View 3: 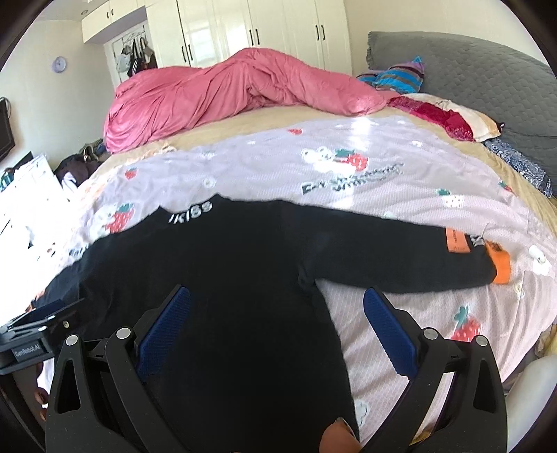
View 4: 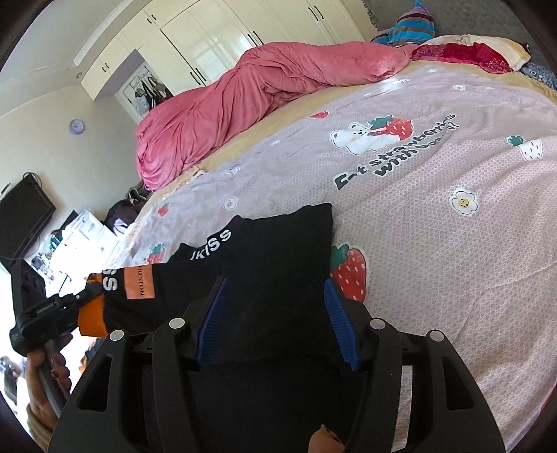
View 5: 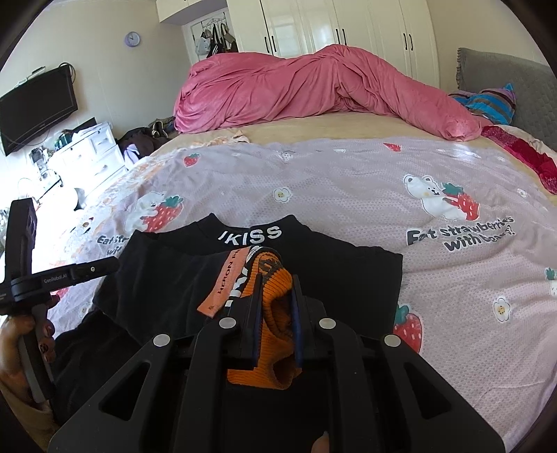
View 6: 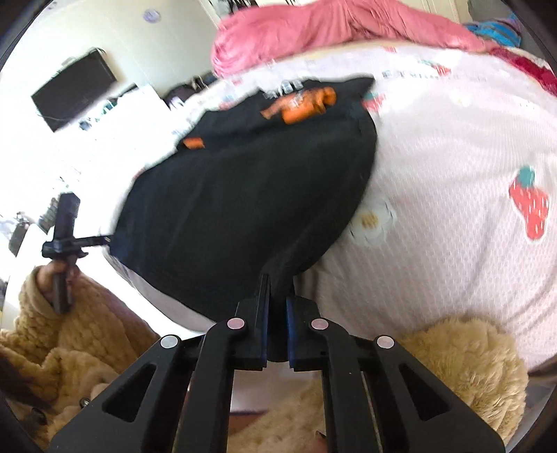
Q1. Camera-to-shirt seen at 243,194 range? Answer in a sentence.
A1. The range from the camera to the shirt seen at 243,194 is 205 mm.

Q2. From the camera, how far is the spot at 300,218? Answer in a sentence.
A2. Looking through the camera, the spot at 300,218 is about 162 mm away.

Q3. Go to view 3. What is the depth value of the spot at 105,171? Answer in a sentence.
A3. The camera is separated from the spot at 105,171 by 815 mm.

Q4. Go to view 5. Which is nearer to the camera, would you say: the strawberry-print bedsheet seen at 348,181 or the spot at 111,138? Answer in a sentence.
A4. In the depth comparison of the strawberry-print bedsheet seen at 348,181 and the spot at 111,138, the closer one is the strawberry-print bedsheet seen at 348,181.

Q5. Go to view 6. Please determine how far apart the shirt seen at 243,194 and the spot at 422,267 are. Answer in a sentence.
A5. The segment joining the shirt seen at 243,194 and the spot at 422,267 has a length of 166 mm.

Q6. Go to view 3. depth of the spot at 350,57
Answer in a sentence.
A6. The spot at 350,57 lies at roughly 2014 mm from the camera.

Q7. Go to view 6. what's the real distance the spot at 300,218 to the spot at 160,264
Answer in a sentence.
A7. The segment joining the spot at 300,218 and the spot at 160,264 has a length of 169 mm.

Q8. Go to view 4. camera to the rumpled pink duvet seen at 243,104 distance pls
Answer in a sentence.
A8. The camera sees the rumpled pink duvet seen at 243,104 at a depth of 959 mm.

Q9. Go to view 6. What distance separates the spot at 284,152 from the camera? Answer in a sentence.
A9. Relative to the camera, the spot at 284,152 sits at a depth of 223 mm.

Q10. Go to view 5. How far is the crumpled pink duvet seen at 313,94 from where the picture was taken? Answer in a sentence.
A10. In camera coordinates, the crumpled pink duvet seen at 313,94 has a depth of 887 mm.

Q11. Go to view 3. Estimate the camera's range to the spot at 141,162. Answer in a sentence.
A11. Judging by eye, the spot at 141,162 is 656 mm from the camera.

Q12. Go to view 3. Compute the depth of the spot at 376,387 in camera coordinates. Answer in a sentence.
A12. The z-distance from the camera to the spot at 376,387 is 143 mm.

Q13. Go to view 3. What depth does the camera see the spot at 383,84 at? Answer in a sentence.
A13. The spot at 383,84 sits 1059 mm from the camera.

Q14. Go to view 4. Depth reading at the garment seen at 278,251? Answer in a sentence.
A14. The garment seen at 278,251 sits 242 mm from the camera.

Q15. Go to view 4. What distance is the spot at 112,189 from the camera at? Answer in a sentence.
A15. The z-distance from the camera to the spot at 112,189 is 1895 mm.

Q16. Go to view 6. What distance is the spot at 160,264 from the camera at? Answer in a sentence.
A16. From the lens, the spot at 160,264 is about 217 mm away.

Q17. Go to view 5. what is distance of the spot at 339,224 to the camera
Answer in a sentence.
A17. The spot at 339,224 lies at roughly 289 mm from the camera.

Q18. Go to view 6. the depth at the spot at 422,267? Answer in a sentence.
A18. The image puts the spot at 422,267 at a depth of 111 mm.

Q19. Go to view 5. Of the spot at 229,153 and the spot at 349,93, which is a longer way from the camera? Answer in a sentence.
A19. Depth comparison of the spot at 229,153 and the spot at 349,93: the farther is the spot at 349,93.

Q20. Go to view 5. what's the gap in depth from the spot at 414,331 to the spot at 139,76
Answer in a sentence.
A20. Taking the spot at 414,331 as the reference, the spot at 139,76 is farther away by 1419 mm.

